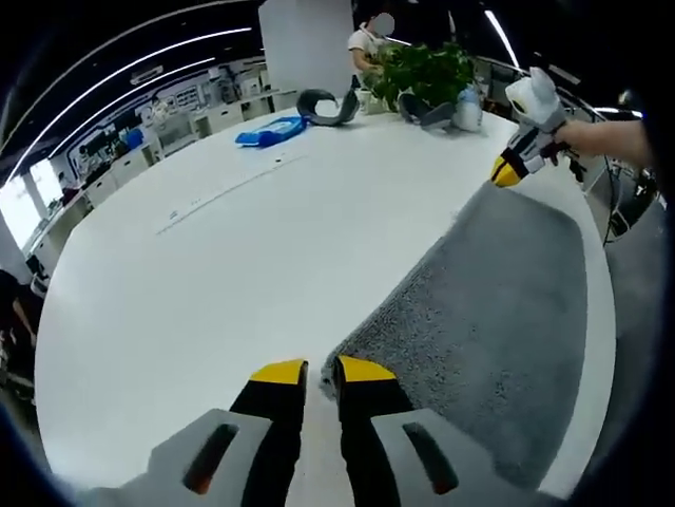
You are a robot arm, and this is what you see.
Between the white table at (190, 275) and the grey towel at (497, 307), the lens is nearest to the grey towel.
A string stretched from the white table at (190, 275) to the spot at (155, 137) would measure 253.9 cm.
The nearer to the camera, of the spot at (244, 99) and the spot at (345, 212), is the spot at (345, 212).
The camera sees the spot at (300, 226) at a depth of 22.6 cm.
